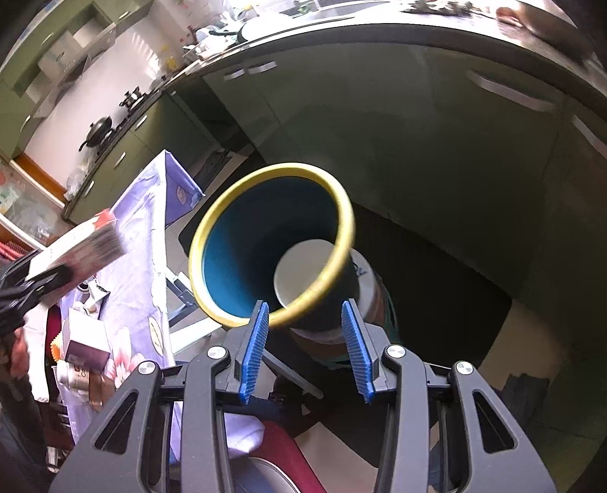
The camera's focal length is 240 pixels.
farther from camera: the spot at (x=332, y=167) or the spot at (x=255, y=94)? spot at (x=332, y=167)
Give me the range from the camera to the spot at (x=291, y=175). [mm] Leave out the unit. 326
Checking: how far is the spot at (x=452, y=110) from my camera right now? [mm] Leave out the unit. 297
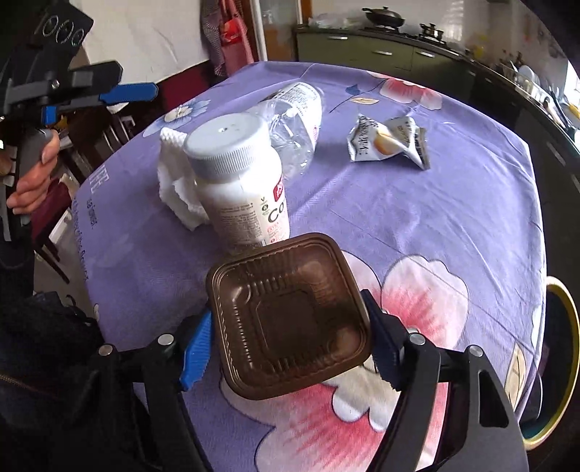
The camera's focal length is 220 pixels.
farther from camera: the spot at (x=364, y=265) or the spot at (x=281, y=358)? spot at (x=364, y=265)
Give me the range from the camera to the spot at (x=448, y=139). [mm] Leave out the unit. 211
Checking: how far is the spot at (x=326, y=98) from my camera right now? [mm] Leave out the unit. 283
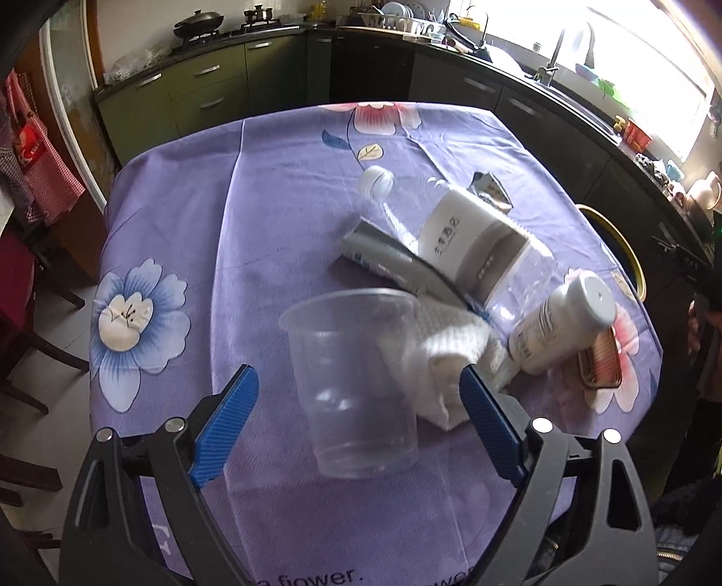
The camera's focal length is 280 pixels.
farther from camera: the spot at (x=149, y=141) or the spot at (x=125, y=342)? spot at (x=149, y=141)
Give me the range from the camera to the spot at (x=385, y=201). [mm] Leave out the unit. 249
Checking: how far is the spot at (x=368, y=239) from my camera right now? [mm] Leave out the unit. 207
